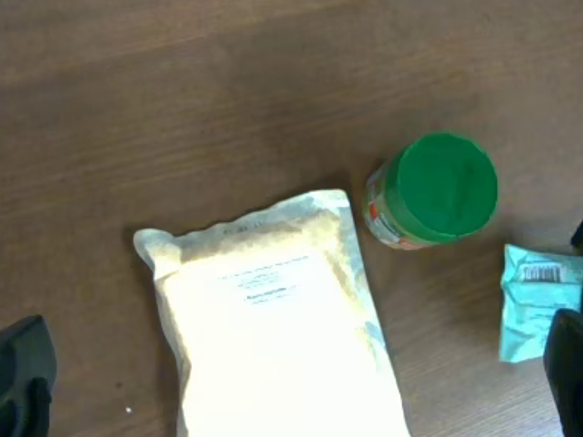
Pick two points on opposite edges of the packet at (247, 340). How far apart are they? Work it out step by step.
Physical size ~ 13.3 cm
Endpoints: (177, 357), (374, 312)
Size in pixels = sqrt((374 - 177)**2 + (357 - 312)**2) = 202 px
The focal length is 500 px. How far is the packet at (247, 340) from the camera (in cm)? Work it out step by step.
Depth = focal length * physical size / size in pixels = 500 * 13.3 / 202 = 32.9 cm
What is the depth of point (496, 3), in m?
0.445
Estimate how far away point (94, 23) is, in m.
0.382
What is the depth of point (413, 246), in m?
0.337
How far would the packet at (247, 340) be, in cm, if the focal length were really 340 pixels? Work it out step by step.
Depth = focal length * physical size / size in pixels = 340 * 13.3 / 202 = 22.4 cm
